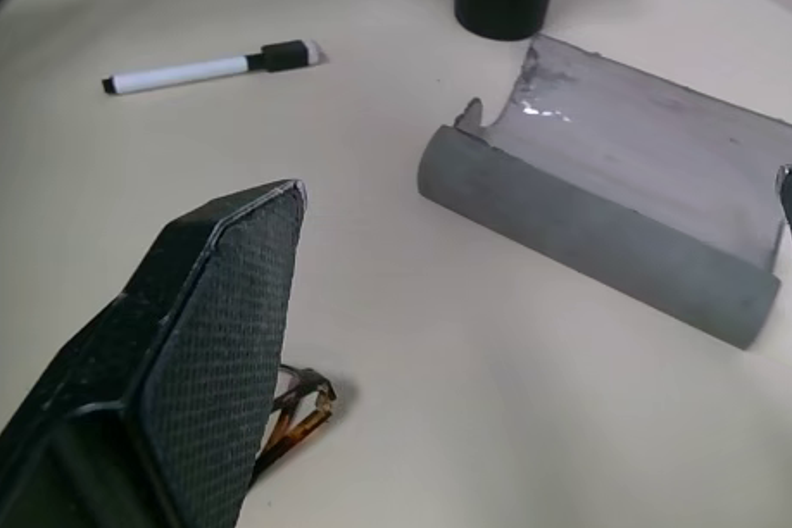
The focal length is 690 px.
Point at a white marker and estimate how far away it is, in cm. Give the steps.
Pixel: (292, 54)
Endpoints: (102, 84), (320, 51)
Size in the image = √((320 − 102)² + (84 − 51)²) = 220 px
Actual size ≈ 11.1 cm
Distance from the camera = focal length × actual size / size in the image = 690 × 11.1 / 220 = 34.8 cm
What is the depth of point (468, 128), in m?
0.328
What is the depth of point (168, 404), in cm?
6.0
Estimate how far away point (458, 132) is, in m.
0.286
